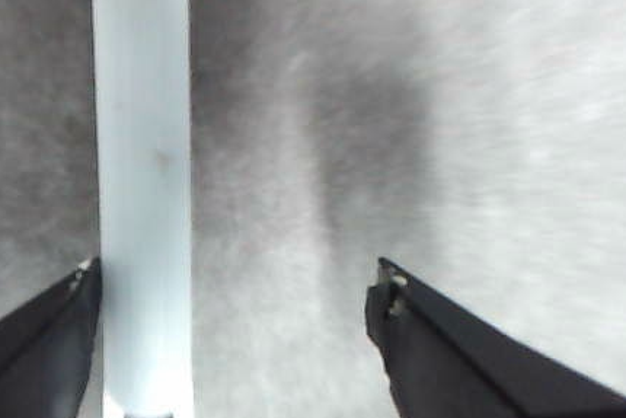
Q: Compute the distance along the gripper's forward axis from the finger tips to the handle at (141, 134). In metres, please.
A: 0.016 m
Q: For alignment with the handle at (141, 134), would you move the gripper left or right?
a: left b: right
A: a
